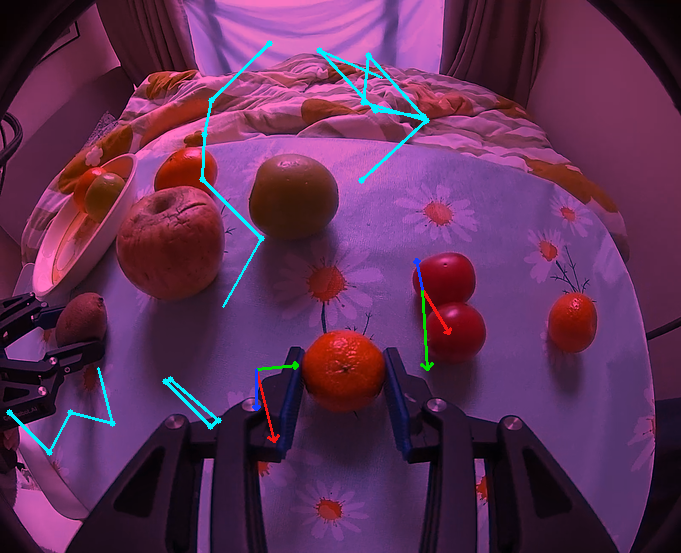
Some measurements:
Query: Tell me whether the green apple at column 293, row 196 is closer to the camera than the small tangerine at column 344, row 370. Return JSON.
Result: {"answer": false}
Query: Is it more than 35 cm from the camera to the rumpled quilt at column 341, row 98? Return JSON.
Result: {"answer": true}
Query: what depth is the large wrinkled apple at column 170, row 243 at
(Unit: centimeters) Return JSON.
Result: {"answer_cm": 10.6}
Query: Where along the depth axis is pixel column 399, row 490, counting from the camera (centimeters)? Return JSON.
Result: {"answer_cm": 10.0}
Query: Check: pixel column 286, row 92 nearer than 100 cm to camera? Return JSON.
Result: {"answer": true}
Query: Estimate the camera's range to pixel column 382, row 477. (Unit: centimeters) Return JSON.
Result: {"answer_cm": 10.4}
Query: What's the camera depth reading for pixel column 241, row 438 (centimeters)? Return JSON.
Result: {"answer_cm": 5.9}
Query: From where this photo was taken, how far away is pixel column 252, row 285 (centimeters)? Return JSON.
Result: {"answer_cm": 15.5}
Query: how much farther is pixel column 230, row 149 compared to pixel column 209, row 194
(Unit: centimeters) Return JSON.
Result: {"answer_cm": 4.1}
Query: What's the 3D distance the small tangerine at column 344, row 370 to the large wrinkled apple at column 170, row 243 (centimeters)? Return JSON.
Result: {"answer_cm": 10.0}
